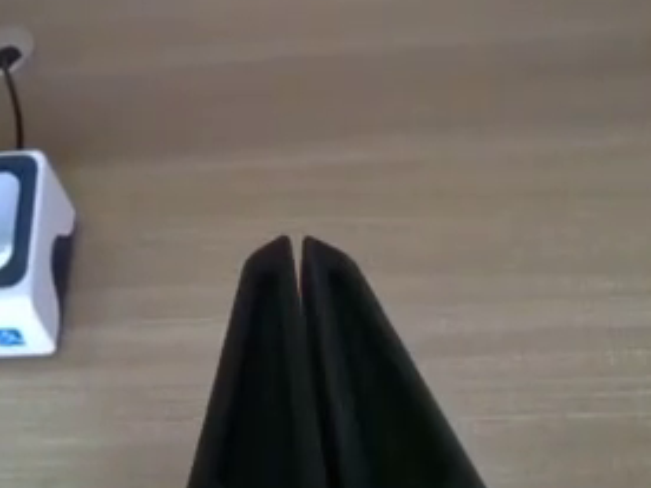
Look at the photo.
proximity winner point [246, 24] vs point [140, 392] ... Point [140, 392].
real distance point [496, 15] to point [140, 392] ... 40.1 cm.
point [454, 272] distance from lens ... 49.1 cm.
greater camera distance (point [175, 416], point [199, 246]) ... Point [199, 246].
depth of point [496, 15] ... 62.8 cm.
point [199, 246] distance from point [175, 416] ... 11.9 cm.
